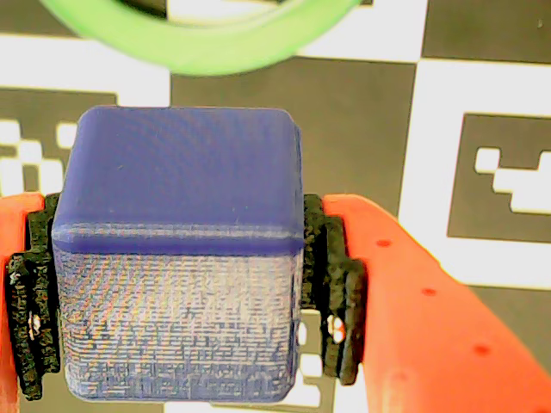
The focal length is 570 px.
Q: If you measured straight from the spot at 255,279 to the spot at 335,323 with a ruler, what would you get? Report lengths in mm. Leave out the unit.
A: 17
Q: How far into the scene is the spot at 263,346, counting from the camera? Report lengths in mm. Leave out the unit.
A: 110
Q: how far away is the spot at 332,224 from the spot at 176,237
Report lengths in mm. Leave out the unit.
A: 34
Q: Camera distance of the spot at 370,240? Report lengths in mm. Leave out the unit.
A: 114
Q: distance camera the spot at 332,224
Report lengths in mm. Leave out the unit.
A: 120
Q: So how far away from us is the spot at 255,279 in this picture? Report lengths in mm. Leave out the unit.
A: 106
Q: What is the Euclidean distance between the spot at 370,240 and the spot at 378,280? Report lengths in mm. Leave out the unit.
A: 15
